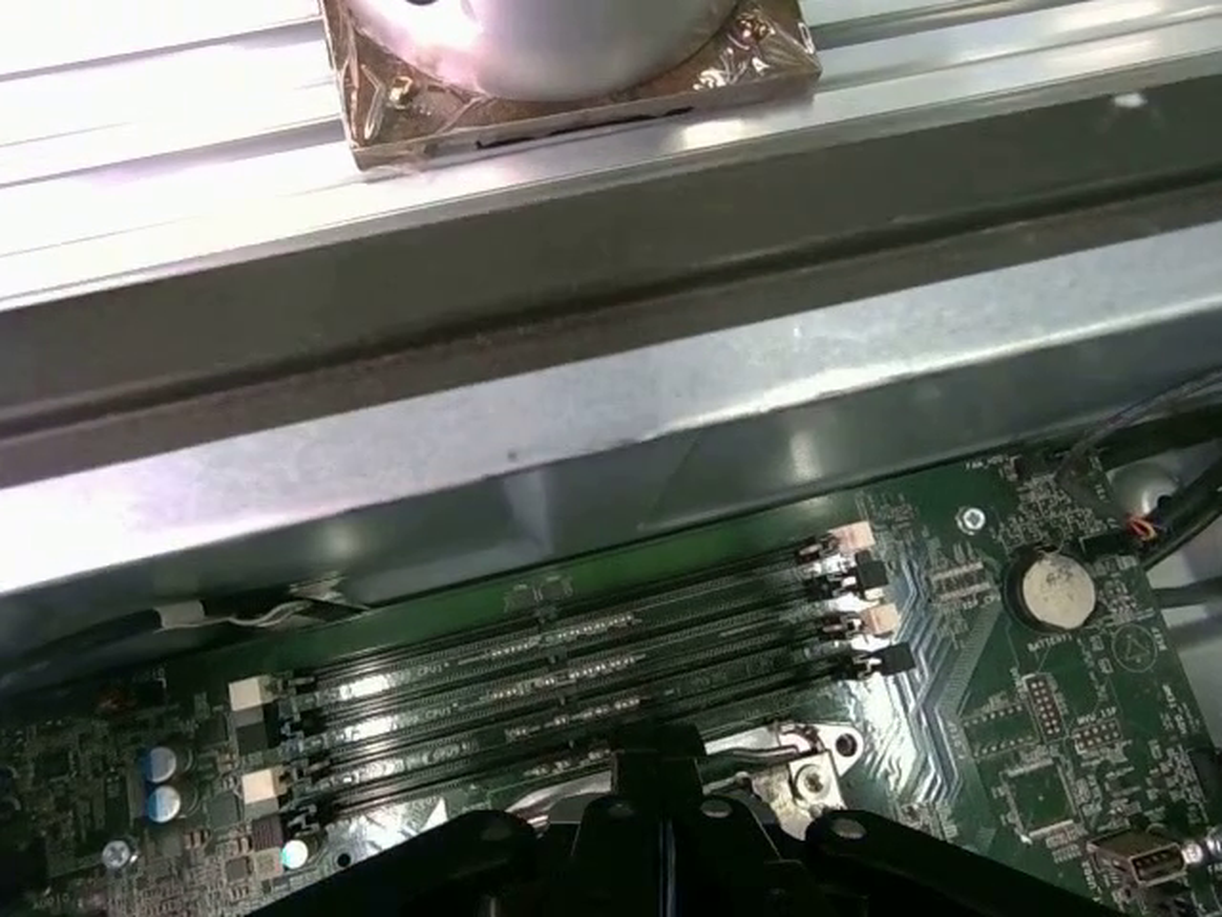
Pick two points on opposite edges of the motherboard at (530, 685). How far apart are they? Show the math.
True size: about 29.3 cm
Edge pixels: (67, 686), (1188, 684)
Size in the image = sqrt((1188 - 67)^2 + (686 - 684)^2) = 1121 px
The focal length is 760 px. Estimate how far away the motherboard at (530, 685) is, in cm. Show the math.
Distance from the camera = focal length * true size / size in the image = 760 * 29.3 / 1121 = 19.9 cm
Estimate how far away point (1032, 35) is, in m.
0.275
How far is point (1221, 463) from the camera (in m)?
0.228
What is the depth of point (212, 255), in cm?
23.9
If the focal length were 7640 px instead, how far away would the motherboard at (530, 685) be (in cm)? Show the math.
Distance from the camera = focal length * true size / size in the image = 7640 * 29.3 / 1121 = 199.7 cm
